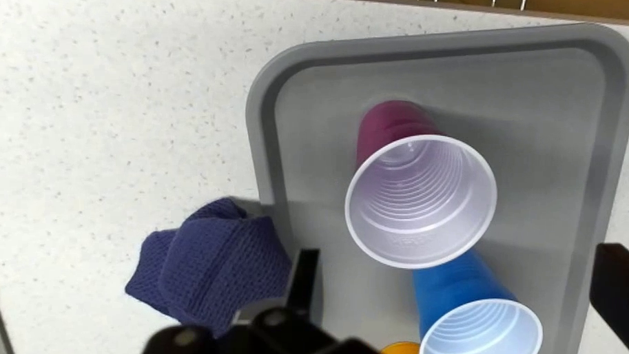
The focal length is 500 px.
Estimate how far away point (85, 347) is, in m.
0.49
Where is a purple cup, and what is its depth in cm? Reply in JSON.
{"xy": [393, 122], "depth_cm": 33.3}
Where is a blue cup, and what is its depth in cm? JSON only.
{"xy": [461, 287], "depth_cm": 37.1}
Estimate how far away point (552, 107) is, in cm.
40.9
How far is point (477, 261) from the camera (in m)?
0.41
